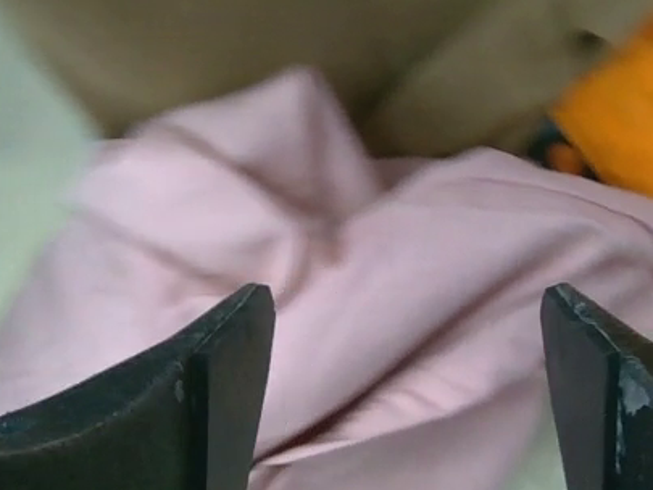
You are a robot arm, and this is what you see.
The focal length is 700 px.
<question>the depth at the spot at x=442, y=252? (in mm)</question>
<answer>It's roughly 259 millimeters from the lens.</answer>
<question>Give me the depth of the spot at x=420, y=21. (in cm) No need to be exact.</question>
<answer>34 centimeters from the camera.</answer>
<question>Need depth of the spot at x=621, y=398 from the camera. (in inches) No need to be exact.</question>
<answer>4 inches.</answer>
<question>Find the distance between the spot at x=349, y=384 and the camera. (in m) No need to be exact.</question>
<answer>Estimated at 0.25 meters.</answer>
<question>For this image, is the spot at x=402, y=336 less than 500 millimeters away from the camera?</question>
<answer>Yes.</answer>
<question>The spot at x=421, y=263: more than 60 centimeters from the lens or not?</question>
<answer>No.</answer>
